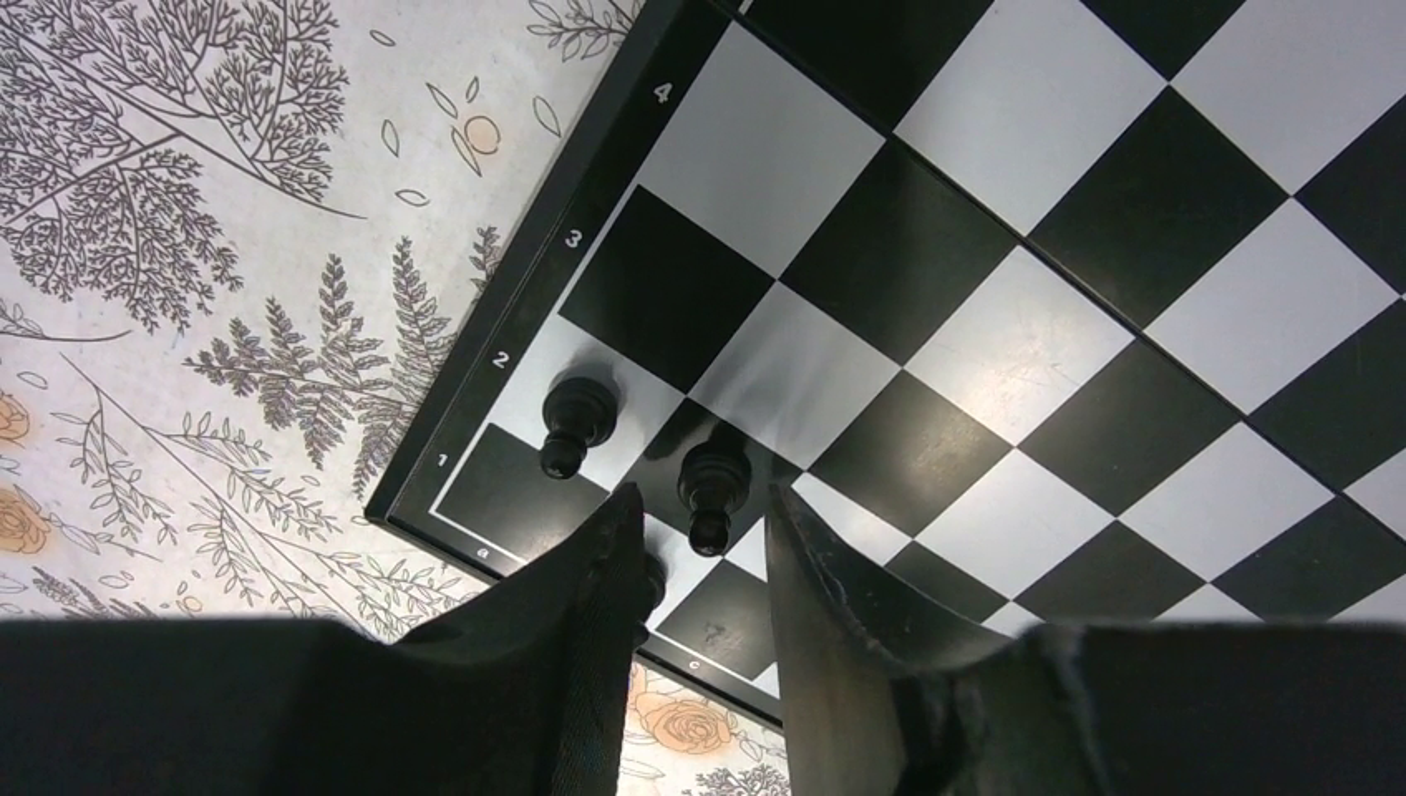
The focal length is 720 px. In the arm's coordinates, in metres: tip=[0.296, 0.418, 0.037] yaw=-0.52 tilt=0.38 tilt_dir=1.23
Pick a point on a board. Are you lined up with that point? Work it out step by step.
Board: pixel (929, 241)
Where the gripper would land: (709, 472)
Error right in the image ≈ 0.041 m
Error up in the image ≈ 0.050 m
Image right, in the arm's axes = (cos(yaw), sin(yaw)) = (cos(-0.52), sin(-0.52)) = (0.868, -0.497)
Image up, in the arm's axes = (-sin(yaw), cos(yaw)) = (0.497, 0.868)
Move = error right × image right + error up × image up = 0.041 × (0.868, -0.497) + 0.050 × (0.497, 0.868) = (0.060, 0.023) m
New position = tip + move = (0.296, 0.418) + (0.060, 0.023) = (0.356, 0.441) m
Distance to move = √(0.060² + 0.023²) = 0.064 m
Lined up (within 0.02 m)? 0.064 ≥ 0.02, so no
